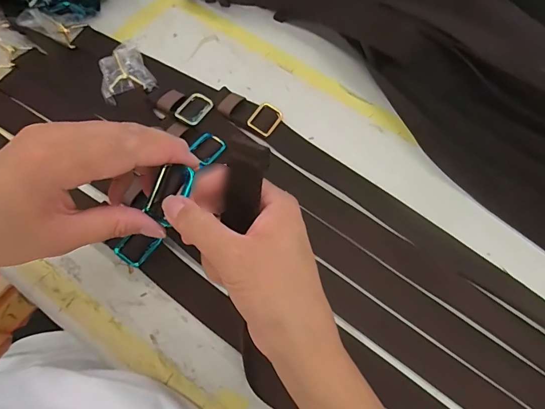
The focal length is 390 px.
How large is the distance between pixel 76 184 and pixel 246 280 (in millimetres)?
119

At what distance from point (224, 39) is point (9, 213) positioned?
0.400 m

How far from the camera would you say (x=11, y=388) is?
280mm

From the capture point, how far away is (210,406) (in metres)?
0.334

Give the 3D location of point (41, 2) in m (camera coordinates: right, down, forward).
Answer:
(-0.294, -0.257, 0.480)

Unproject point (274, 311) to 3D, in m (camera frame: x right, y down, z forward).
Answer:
(0.001, 0.061, 0.223)

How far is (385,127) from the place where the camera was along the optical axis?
488 millimetres

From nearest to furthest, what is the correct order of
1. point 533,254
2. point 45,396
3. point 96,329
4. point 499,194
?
point 45,396, point 96,329, point 533,254, point 499,194

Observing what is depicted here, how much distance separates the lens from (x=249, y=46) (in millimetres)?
535

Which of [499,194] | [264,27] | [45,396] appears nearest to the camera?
[45,396]

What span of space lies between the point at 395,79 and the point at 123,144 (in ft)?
1.219

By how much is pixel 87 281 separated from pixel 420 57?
44.4 centimetres

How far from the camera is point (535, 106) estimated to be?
443 mm

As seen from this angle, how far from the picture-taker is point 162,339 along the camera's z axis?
0.358 m

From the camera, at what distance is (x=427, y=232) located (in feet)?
1.425

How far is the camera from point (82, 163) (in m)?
0.224

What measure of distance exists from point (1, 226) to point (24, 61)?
1.170ft

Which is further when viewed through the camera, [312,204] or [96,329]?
[312,204]

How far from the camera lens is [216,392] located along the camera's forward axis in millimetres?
341

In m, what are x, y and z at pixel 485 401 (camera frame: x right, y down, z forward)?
(0.190, 0.176, 0.360)

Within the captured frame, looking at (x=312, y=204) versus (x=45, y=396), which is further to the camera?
(x=312, y=204)

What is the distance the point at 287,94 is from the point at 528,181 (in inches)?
11.55
